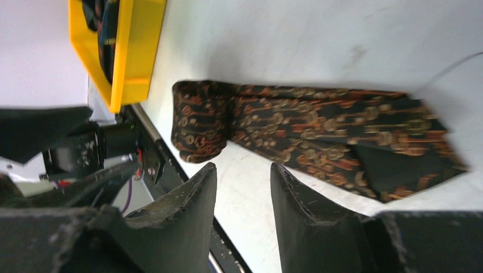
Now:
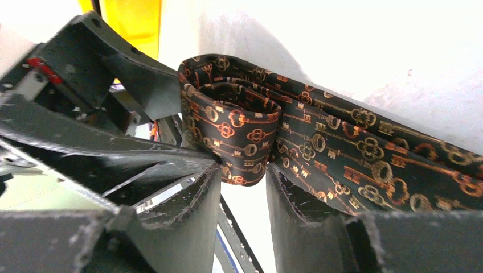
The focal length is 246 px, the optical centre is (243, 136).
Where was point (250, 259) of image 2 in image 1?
[232, 254]
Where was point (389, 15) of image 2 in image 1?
[301, 37]
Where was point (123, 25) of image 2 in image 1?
[128, 65]
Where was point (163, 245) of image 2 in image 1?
on the gripper
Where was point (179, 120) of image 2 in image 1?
[163, 144]
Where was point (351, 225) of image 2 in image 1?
on the gripper
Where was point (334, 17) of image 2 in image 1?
[276, 42]
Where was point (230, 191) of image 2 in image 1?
hidden
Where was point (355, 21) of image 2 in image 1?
[286, 42]
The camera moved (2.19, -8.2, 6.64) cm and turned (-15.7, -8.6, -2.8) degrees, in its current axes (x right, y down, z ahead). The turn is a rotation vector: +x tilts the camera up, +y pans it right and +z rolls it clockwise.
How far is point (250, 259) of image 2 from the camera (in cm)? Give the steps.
Same point in image 1: (232, 254)
Lens distortion: small
Corrected for the turn = (232, 254) rotated by (15.7, 8.6, 2.8) degrees = (265, 179)
Shift in y = 179 − 259 = -80 px
Pixels from centre = 179 − 136 = 43 px
Depth = (focal length × move down − pixels from centre × move ahead) / shift = (246 × (-8.2) − 43 × 6.64) / (-80) = (-2017.2 − 285.52) / (-80) = -2302.72 / (-80) = 28.8 cm
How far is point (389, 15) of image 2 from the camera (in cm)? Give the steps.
Same point in image 1: (301, 37)
Lens distortion: small
Corrected for the turn = (301, 37) rotated by (15.7, 8.6, 2.8) degrees = (364, -58)
Shift in y = -58 − 15 = -73 px
Pixels from centre = -58 − 136 = -194 px
Depth = (focal length × move down − pixels from centre × move ahead) / shift = (246 × (-8.2) − (-194) × 6.64) / (-73) = (-2017.2 − (-1288.16)) / (-73) = -729.04 / (-73) = 10.0 cm
